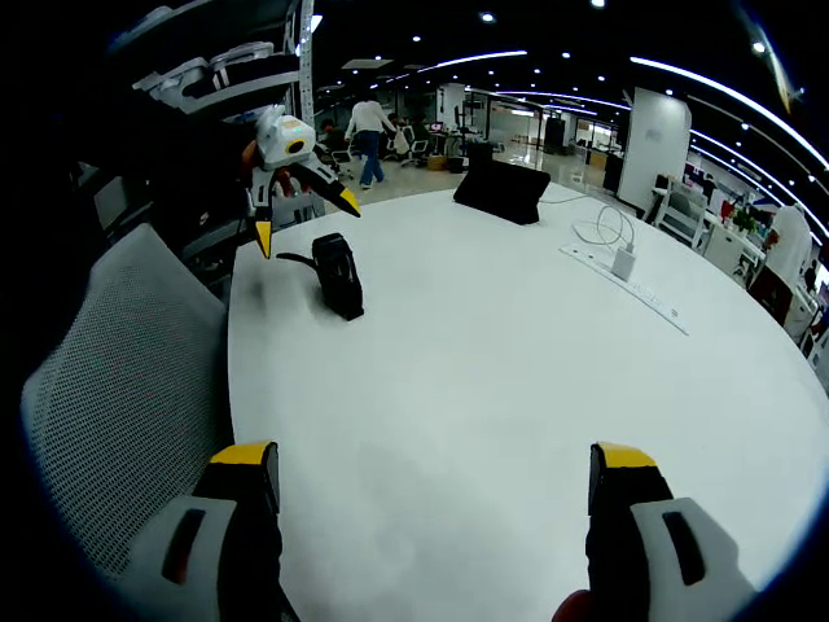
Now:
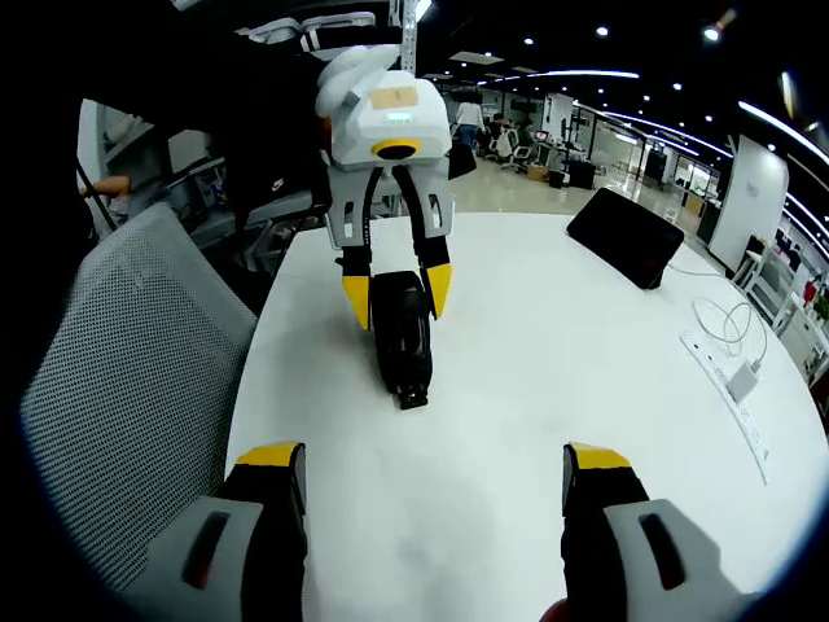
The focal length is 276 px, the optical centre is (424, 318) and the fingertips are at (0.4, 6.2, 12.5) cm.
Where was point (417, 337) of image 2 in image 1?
[347, 265]
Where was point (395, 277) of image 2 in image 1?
[326, 238]
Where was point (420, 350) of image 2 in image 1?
[350, 276]
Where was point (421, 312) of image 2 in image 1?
[347, 251]
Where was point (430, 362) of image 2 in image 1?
[359, 286]
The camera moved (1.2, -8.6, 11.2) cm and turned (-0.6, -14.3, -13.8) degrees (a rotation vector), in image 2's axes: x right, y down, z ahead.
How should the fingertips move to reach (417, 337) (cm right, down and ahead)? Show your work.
In image 1: (347, 265)
Lens distortion: small
Without the rotation = (347, 265) rotated by (0.6, 14.3, 13.8) degrees = (432, 255)
Shift in y = 255 − 337 = -82 px
Pixels from centre = 255 − 318 = -63 px
Depth = (focal length × move down − pixels from centre × move ahead) / shift = (276 × (-8.6) − (-63) × 11.2) / (-82) = (-2373.6 − (-705.6)) / (-82) = -1668 / (-82) = 20.3 cm
Right of the camera = (x − centre x) × depth / focal length = (417 − 424) × 20.3 / 276 = -0.5 cm
Down from the camera = (y − centre y) × depth / focal length = (337 − 318) × 20.3 / 276 = 1.4 cm
Offset = (right, down, depth) − fingertips = (-0.5, 1.4, 20.3) − (0.4, 6.2, 12.5) = (-0.9, -4.8, 7.8) cm
Is that point where the fingertips would close? no
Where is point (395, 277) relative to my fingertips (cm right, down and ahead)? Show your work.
In image 1: (326, 238)
Lens distortion: too large to triangulate
Depth by eye ≈ 21.3 cm
Right of the camera = (x − centre x) × depth / focal length = (395 − 424) × 21.3 / 276 = -2.2 cm
Down from the camera = (y − centre y) × depth / focal length = (277 − 318) × 21.3 / 276 = -3.2 cm
Offset = (right, down, depth) − fingertips = (-2.2, -3.2, 21.3) − (0.4, 6.2, 12.5) = (-2.6, -9.4, 8.8) cm
Is that point where the fingertips would close? no
